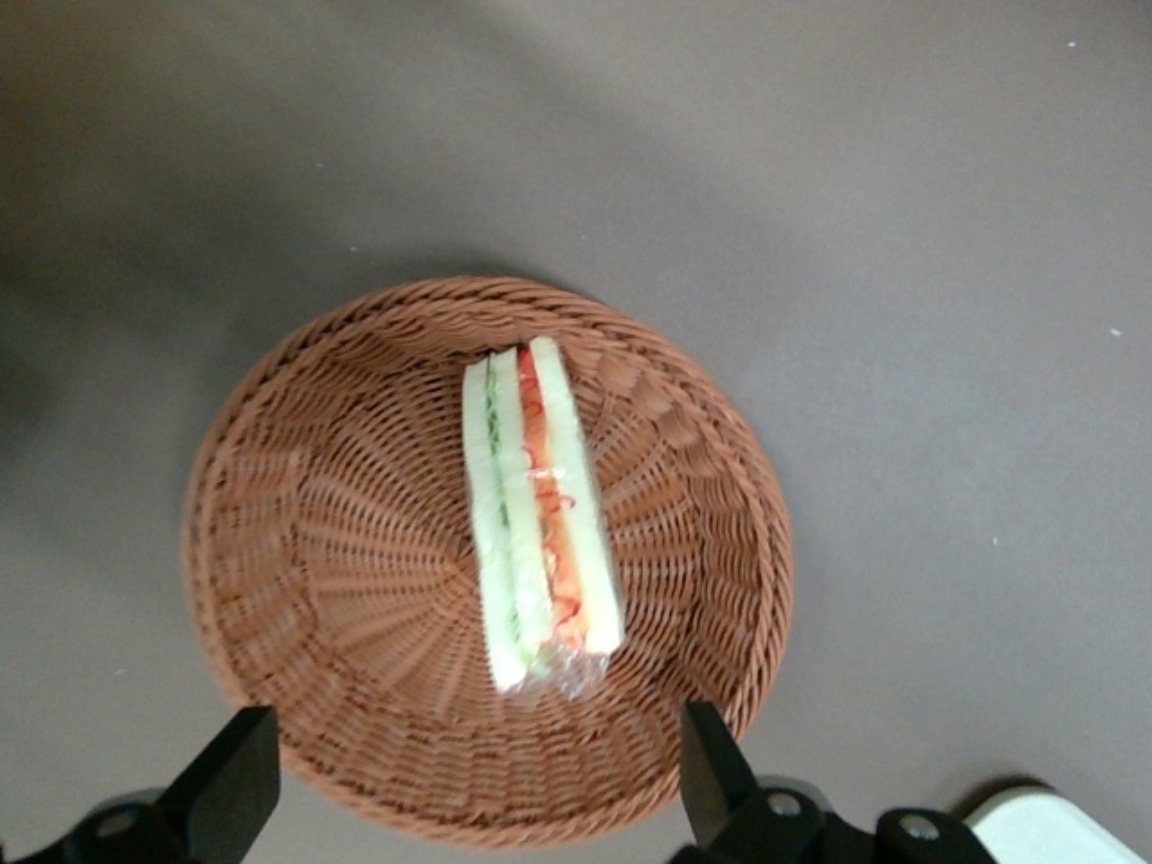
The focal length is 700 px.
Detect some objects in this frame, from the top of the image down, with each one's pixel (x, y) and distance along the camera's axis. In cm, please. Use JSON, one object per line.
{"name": "brown wicker basket", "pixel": [332, 585], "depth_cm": 38.0}
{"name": "wrapped sandwich", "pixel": [553, 609], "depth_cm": 25.9}

